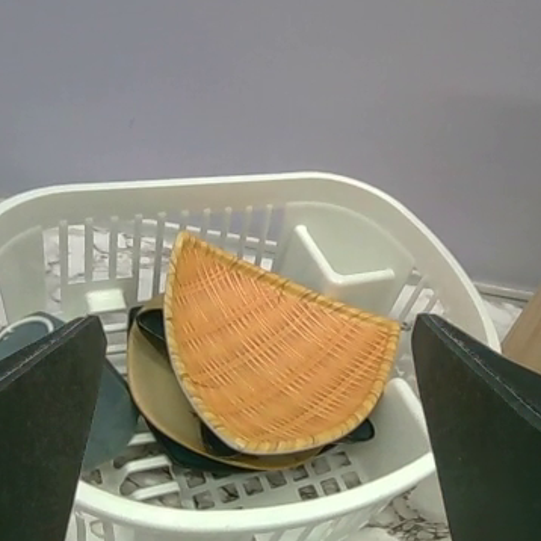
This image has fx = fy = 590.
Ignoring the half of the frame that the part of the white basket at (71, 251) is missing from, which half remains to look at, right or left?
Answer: Left
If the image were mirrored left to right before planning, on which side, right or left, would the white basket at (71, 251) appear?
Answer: Right
